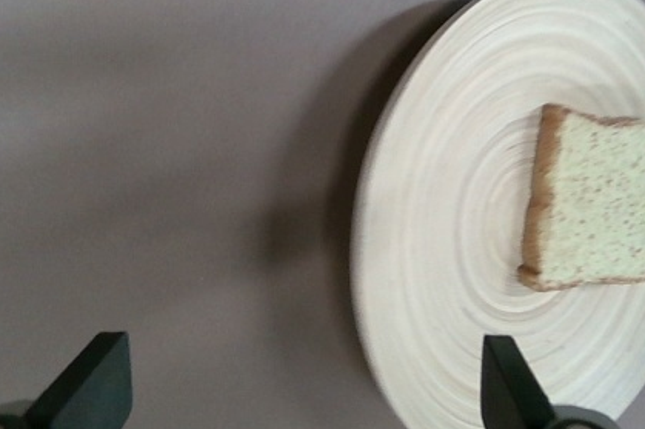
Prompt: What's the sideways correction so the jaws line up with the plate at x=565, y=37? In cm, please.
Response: right by 14.6 cm

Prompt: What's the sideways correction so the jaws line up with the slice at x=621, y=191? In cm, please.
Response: right by 19.3 cm

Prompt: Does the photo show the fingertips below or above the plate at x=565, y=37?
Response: below

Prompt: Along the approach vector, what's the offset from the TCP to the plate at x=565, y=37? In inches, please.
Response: about 8.3 in

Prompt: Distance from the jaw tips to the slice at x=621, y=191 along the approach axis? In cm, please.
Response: about 23.0 cm

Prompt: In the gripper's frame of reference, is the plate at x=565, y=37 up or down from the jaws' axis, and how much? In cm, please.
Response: up by 11.0 cm

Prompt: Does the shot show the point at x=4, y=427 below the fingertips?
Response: yes

